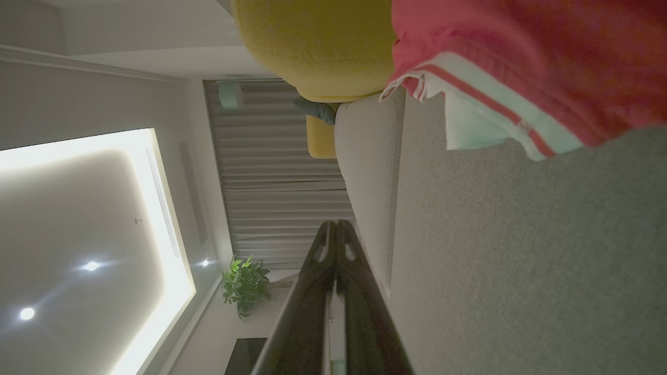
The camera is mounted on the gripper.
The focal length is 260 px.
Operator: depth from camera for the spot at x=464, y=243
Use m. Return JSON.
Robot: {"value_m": 0.215}
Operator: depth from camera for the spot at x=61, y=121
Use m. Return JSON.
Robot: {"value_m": 1.719}
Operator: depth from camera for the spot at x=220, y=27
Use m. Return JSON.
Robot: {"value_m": 1.556}
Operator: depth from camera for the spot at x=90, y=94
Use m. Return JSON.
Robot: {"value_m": 1.952}
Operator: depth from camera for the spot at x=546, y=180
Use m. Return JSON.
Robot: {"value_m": 0.136}
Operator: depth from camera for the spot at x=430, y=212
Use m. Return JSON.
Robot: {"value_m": 0.279}
